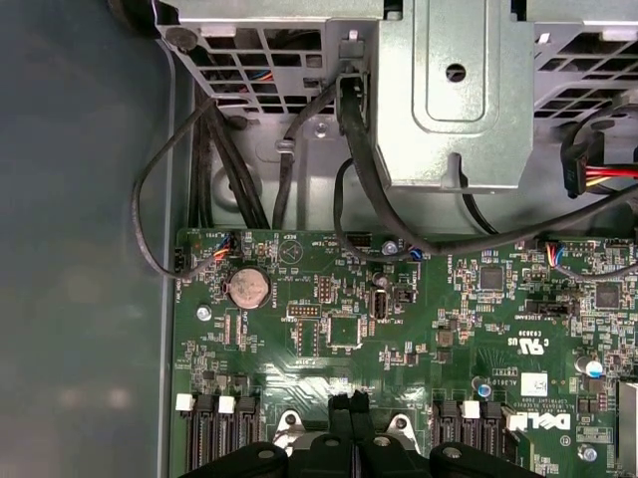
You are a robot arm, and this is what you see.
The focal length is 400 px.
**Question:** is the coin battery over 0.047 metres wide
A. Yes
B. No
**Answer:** B

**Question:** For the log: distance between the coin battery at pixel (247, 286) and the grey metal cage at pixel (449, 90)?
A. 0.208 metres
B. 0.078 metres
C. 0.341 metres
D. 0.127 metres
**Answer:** D

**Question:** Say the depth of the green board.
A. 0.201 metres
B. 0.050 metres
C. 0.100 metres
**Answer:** A

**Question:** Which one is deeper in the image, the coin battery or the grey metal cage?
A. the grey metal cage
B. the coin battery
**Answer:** B

